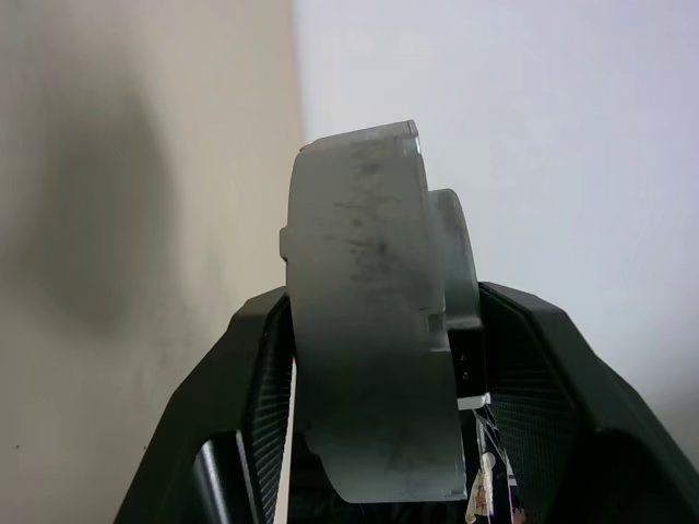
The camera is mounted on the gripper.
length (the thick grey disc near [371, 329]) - 8.1cm
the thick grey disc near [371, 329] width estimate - 2.8cm
